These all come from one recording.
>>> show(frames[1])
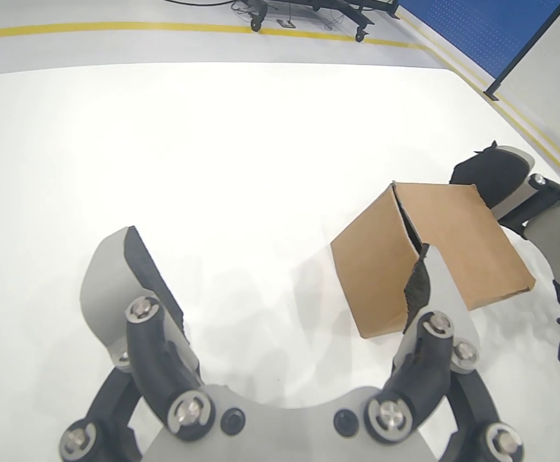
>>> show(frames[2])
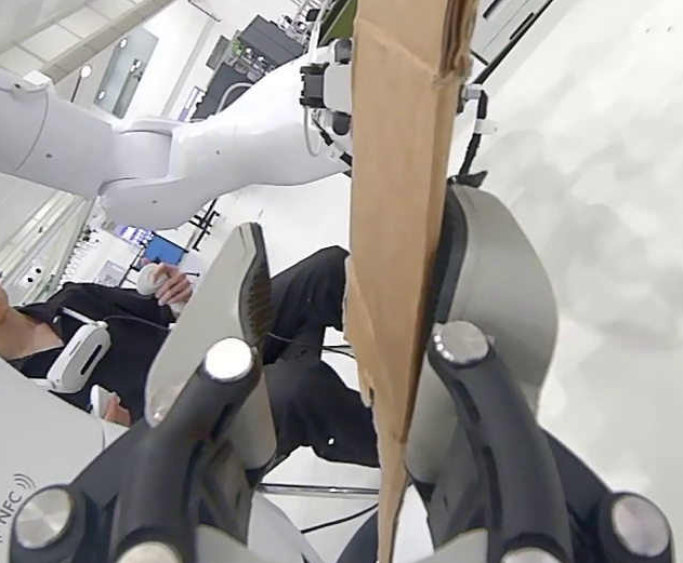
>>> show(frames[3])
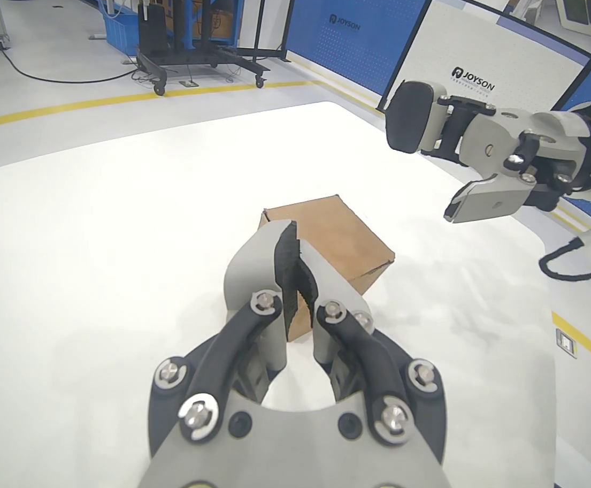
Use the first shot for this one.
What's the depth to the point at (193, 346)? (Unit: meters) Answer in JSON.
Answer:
{"result_m": 0.153}
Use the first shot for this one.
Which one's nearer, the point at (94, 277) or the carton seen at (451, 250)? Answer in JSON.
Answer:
{"result": "point at (94, 277)"}
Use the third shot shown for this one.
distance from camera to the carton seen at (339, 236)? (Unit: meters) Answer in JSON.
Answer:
{"result_m": 0.196}
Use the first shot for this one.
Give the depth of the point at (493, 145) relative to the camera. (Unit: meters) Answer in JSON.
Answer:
{"result_m": 0.171}
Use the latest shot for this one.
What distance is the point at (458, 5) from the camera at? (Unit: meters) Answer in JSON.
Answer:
{"result_m": 2.147}
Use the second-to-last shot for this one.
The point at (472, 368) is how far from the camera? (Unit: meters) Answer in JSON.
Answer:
{"result_m": 0.084}
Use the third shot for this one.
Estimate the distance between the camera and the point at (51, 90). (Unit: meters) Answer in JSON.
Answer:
{"result_m": 1.484}
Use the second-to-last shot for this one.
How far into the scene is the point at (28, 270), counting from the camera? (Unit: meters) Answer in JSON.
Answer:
{"result_m": 4.428}
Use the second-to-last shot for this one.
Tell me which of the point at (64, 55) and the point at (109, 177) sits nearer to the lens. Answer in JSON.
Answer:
{"result": "point at (109, 177)"}
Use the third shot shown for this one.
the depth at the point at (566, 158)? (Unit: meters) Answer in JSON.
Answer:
{"result_m": 0.147}
